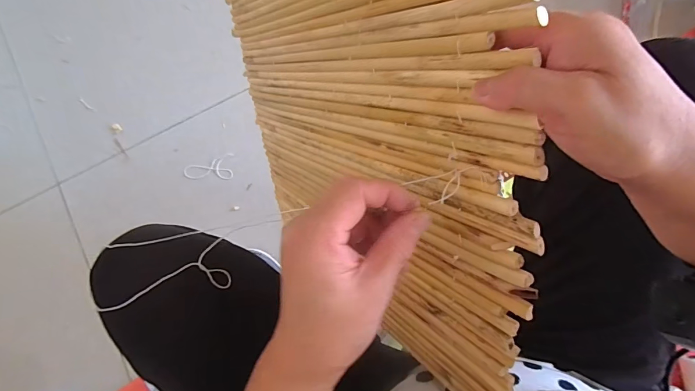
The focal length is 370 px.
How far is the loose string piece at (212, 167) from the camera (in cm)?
78.3
